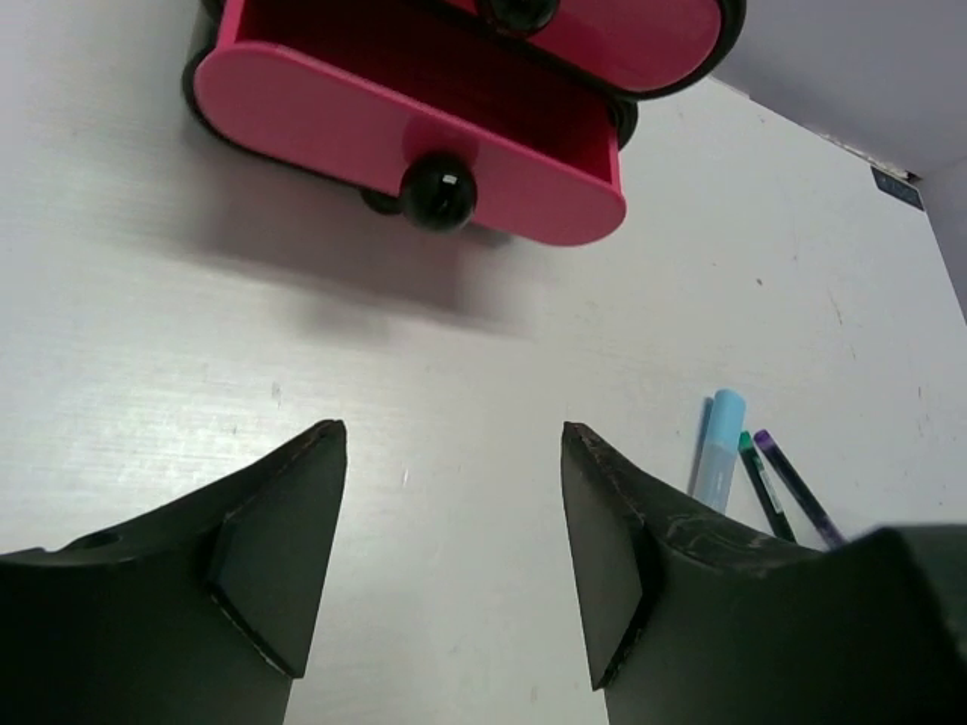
- Tell me whether the jaws would still fall short of the pulled-out drawer at (380,106) once pushed 24 centimeters along their axis.
A: Yes
B: No
- B: No
- What's the along-axis gap between the gripper tips and the light-blue highlighter at (724,438)?
A: 6.8 centimeters
B: 47.3 centimeters
C: 13.0 centimeters
D: 24.8 centimeters
- C: 13.0 centimeters
- quick check: the pulled-out drawer at (380,106) left or right of the tool tip
A: left
B: right
- A: left
